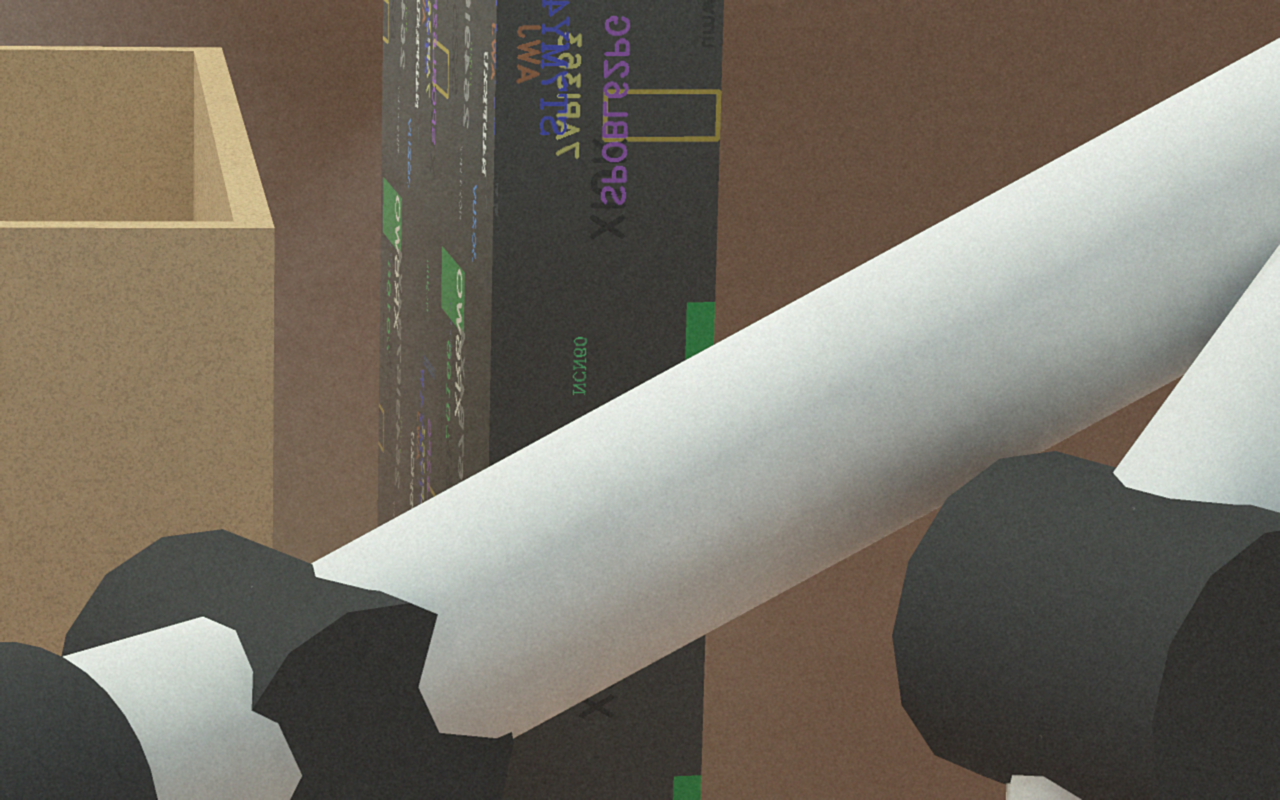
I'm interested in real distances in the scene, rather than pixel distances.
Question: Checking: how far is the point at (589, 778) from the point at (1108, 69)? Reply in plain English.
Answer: The actual distance between the point at (589, 778) and the point at (1108, 69) is close to 82.3 inches.

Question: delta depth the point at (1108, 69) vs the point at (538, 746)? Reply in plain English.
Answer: The depth of the point at (1108, 69) minus the depth of the point at (538, 746) comes out to 80.1 inches.

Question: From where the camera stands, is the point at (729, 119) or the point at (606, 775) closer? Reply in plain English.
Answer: Between the point at (729, 119) and the point at (606, 775), the one that comes first in depth is the point at (606, 775).

